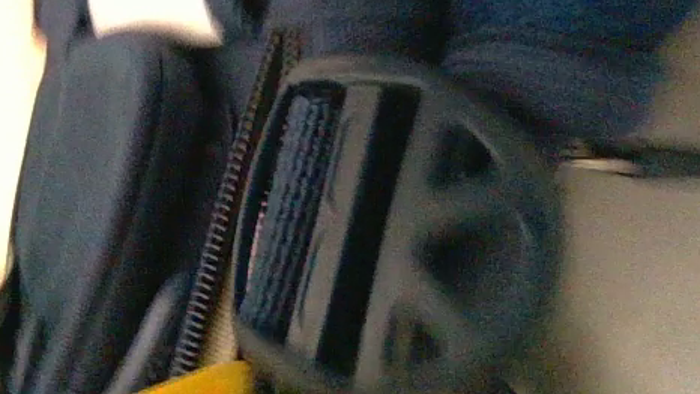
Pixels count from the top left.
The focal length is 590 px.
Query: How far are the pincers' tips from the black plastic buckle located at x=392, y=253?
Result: 3.2 centimetres.
